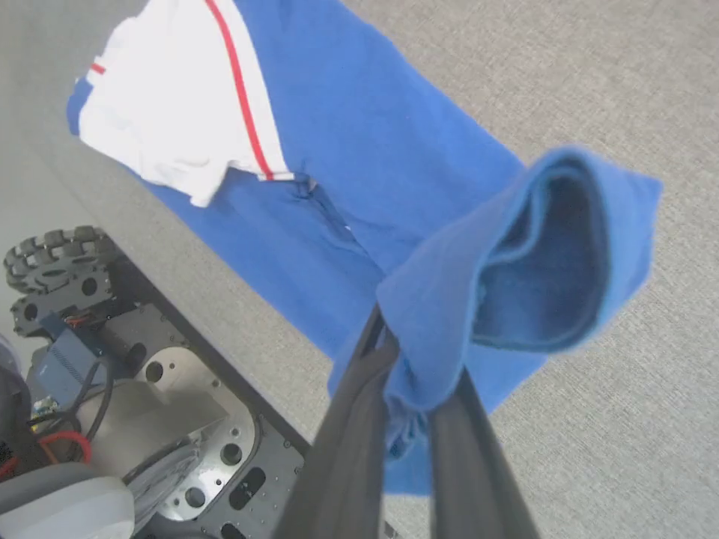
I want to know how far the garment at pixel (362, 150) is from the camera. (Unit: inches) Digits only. 8.2
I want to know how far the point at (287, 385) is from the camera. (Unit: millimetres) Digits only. 238
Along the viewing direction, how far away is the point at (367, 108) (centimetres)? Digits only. 20.9
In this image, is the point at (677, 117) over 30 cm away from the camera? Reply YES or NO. NO.
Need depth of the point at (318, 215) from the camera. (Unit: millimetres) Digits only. 220
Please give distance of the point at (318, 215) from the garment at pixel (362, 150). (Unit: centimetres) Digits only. 4.5
